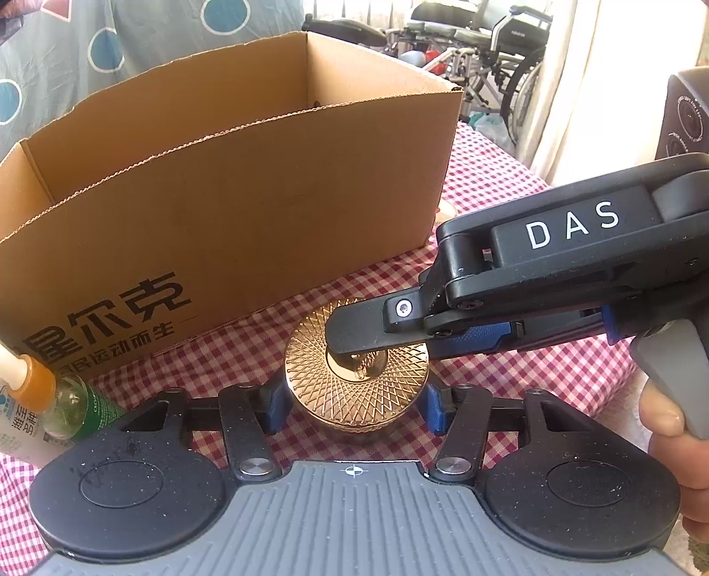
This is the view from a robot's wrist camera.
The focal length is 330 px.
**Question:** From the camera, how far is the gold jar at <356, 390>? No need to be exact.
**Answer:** About 11 centimeters.

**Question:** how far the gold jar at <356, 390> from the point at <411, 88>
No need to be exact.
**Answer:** About 16 centimeters.

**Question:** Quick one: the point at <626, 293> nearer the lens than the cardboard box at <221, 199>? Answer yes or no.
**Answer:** Yes.

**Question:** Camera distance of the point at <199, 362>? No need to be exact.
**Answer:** About 17 centimeters.

